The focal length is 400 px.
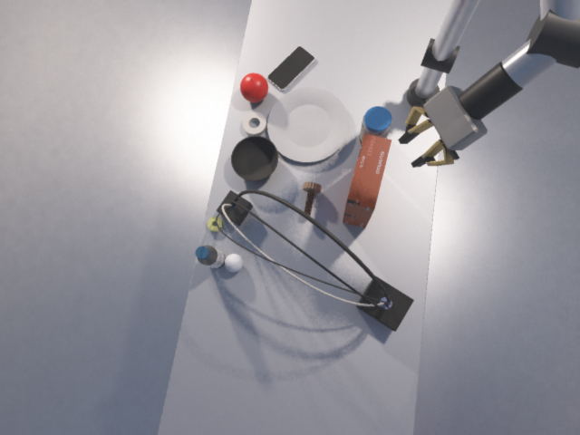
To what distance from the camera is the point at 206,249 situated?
0.93m

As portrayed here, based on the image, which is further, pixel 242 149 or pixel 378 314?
pixel 242 149

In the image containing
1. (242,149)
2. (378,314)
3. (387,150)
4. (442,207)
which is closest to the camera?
(387,150)

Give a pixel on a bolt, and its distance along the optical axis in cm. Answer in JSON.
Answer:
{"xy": [311, 193], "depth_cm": 104.9}

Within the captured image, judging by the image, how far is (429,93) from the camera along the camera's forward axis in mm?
1057

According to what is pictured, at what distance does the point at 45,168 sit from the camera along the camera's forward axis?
216.7 cm

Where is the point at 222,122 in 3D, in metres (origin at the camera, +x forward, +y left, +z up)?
(2.139, 0.359, 0.504)

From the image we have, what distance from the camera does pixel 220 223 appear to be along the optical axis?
107.0 centimetres

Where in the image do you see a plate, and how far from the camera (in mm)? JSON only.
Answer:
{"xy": [308, 124], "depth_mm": 1124}

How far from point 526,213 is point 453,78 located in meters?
0.78

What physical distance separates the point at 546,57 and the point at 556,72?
1.90 metres

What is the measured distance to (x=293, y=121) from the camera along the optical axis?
3.707 feet

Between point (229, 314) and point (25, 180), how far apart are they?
1755 millimetres

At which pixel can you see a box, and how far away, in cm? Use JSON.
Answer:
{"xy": [366, 180], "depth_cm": 86.8}

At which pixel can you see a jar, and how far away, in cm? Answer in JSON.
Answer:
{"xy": [376, 122], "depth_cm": 97.1}

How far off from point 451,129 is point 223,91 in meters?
1.76

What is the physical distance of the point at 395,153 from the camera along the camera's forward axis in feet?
3.57

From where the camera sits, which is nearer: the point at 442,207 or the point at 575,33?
the point at 575,33

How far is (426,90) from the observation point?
104.0 cm

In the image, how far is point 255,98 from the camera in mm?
1110

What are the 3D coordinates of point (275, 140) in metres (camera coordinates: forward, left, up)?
(1.111, 0.039, 0.214)
